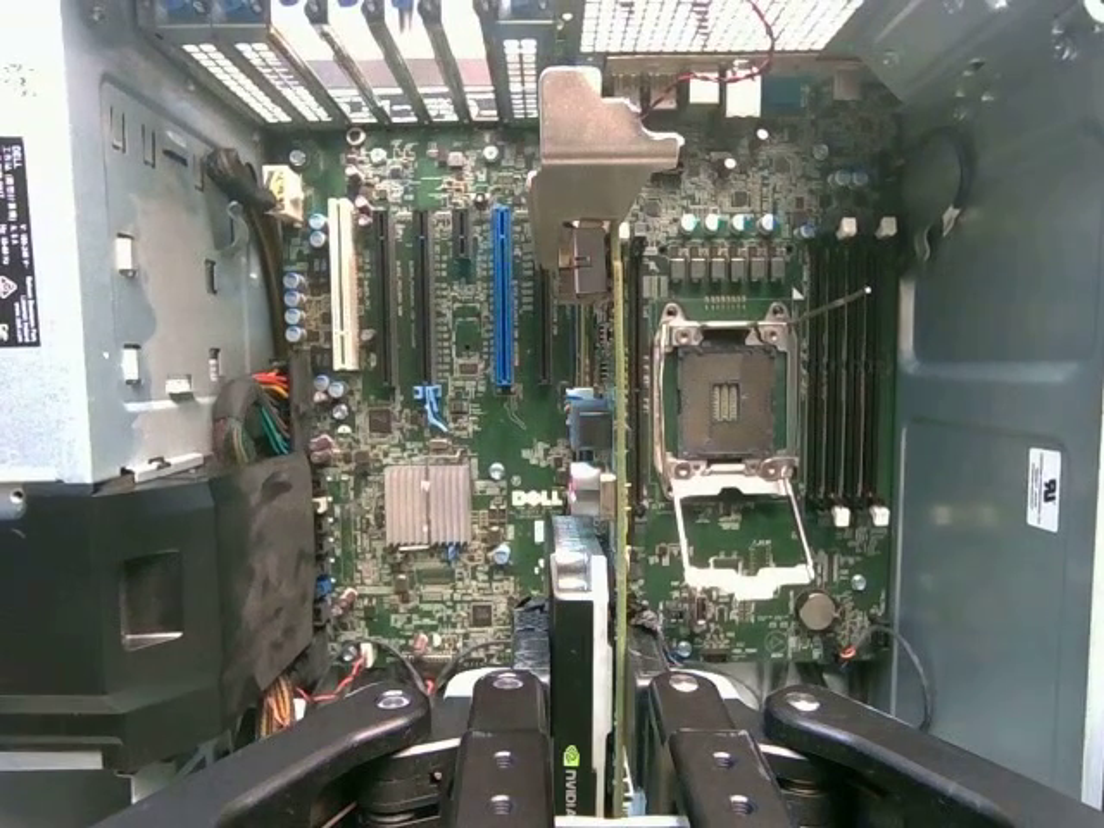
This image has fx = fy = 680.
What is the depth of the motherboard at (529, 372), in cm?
35.8
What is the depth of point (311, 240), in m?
0.346
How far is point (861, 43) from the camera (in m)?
0.290
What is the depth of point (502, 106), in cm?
32.3
